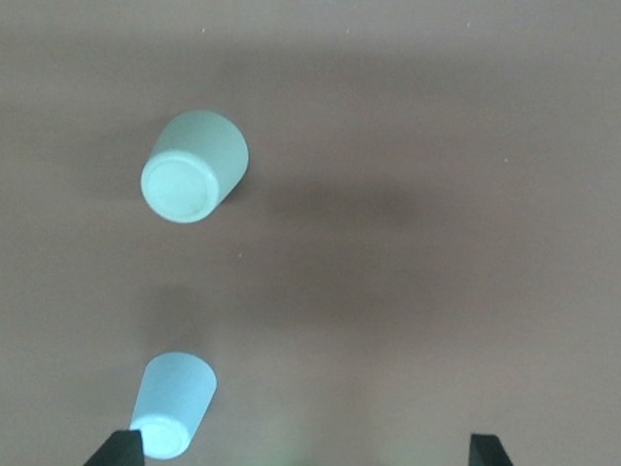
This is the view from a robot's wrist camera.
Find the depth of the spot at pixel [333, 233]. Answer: Approximately 510 mm
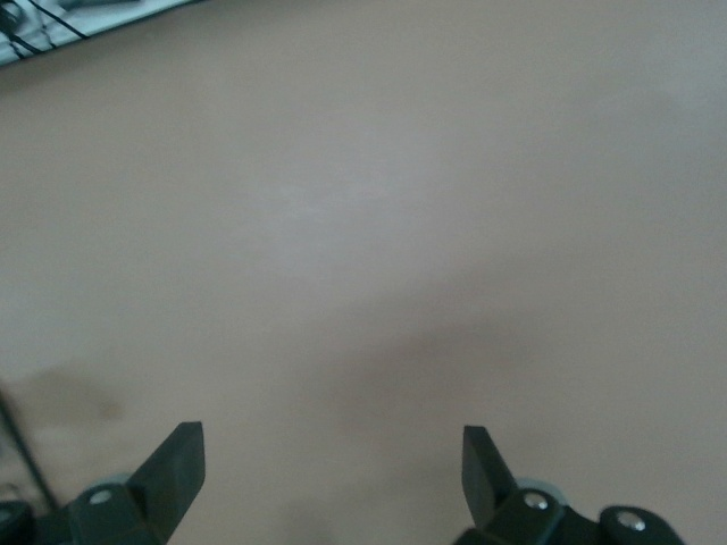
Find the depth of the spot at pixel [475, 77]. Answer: Approximately 553 mm
